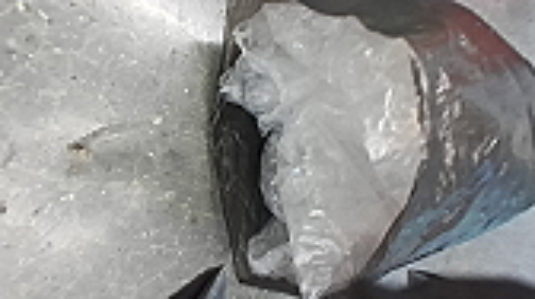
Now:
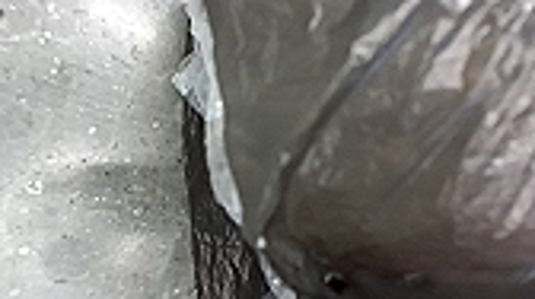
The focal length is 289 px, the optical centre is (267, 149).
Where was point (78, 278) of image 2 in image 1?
[175, 173]
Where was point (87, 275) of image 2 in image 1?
[180, 173]
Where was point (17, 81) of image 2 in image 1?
[150, 58]
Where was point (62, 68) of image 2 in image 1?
[172, 53]
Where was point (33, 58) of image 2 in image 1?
[158, 46]
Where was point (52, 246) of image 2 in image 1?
[163, 154]
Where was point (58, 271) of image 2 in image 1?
[166, 168]
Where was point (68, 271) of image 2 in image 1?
[171, 169]
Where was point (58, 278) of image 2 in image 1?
[166, 172]
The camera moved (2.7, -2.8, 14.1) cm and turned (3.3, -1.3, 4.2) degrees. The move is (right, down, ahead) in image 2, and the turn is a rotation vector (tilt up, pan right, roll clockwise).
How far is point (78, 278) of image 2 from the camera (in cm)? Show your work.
In image 1: (175, 173)
Lens distortion: small
Without the rotation = (175, 173) rotated by (-3.3, 1.3, -4.2) degrees = (184, 196)
Disparity in x = 184 − 78 = 106 px
Pixels from centre = 184 − 267 = -83 px
Depth = (focal length × move right − pixels from centre × move ahead) / disparity = (289 × 2.7 − (-83) × 14.1) / 106 = (780.3 − (-1170.3)) / 106 = 1950.6 / 106 = 18.4 cm
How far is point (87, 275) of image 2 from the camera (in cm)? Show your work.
In image 1: (180, 173)
Lens distortion: small
Without the rotation = (180, 173) rotated by (-3.3, 1.3, -4.2) degrees = (189, 196)
Disparity in x = 189 − 87 = 102 px
Pixels from centre = 189 − 267 = -78 px
Depth = (focal length × move right − pixels from centre × move ahead) / disparity = (289 × 2.7 − (-78) × 14.1) / 102 = (780.3 − (-1099.8)) / 102 = 1880.1 / 102 = 18.4 cm
